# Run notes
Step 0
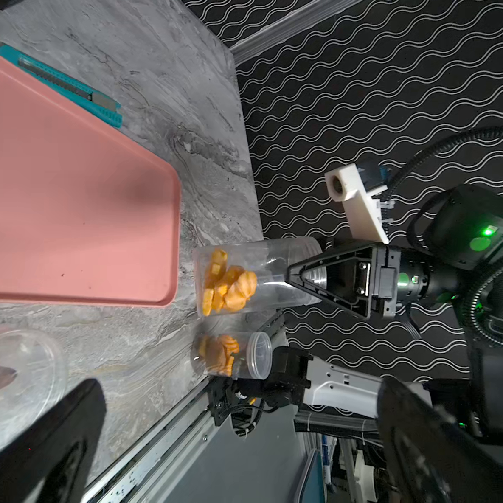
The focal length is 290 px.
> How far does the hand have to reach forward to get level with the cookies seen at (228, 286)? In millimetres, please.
151 millimeters.
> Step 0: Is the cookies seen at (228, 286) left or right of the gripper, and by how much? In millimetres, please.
Left 12 millimeters.
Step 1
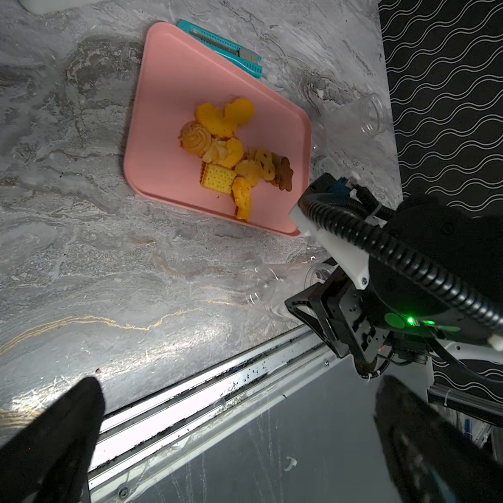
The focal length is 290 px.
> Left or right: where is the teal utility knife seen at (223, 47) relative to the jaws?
Left.
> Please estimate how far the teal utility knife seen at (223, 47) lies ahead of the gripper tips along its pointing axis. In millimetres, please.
427 millimeters.
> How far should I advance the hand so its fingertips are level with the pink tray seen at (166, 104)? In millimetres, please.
334 millimeters.
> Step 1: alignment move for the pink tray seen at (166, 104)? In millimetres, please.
Left 96 millimeters, up 62 millimeters.
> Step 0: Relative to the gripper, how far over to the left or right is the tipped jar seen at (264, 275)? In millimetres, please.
Right 22 millimeters.
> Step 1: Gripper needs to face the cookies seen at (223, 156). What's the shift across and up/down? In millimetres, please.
Left 23 millimeters, up 4 millimeters.
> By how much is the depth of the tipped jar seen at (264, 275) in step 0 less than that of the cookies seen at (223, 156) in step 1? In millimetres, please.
104 millimeters.
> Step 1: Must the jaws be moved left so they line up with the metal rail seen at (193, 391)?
Yes.
